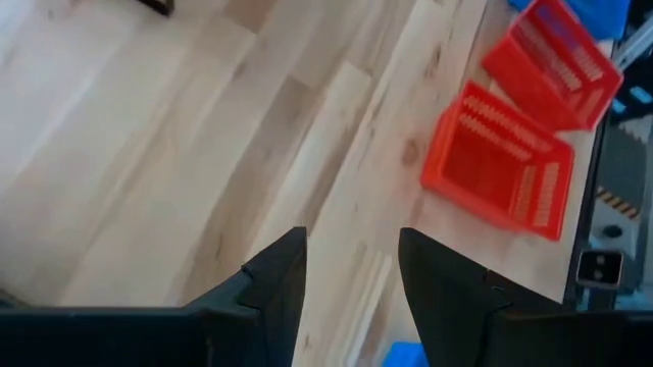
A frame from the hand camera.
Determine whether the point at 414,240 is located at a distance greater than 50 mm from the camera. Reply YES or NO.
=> YES
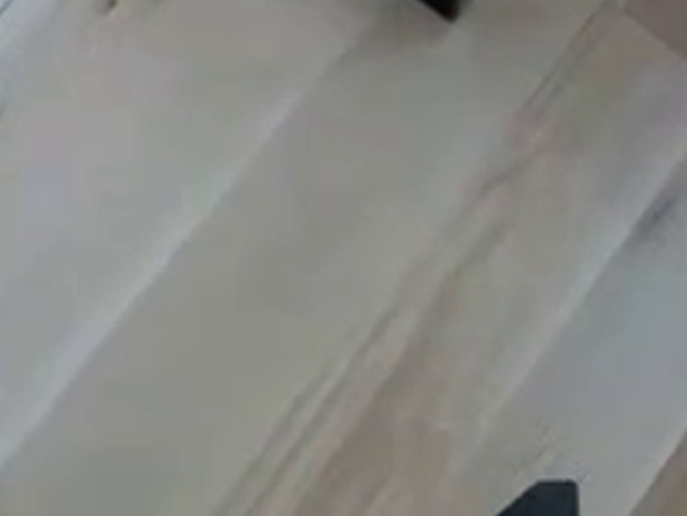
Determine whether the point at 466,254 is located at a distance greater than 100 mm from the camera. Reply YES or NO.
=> YES
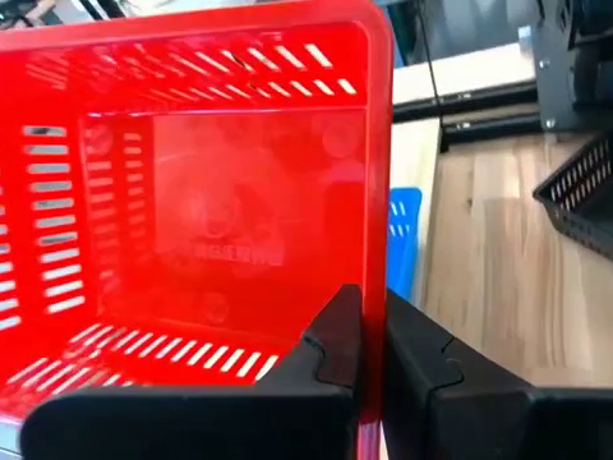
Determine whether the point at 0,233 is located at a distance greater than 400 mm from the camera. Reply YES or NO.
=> NO
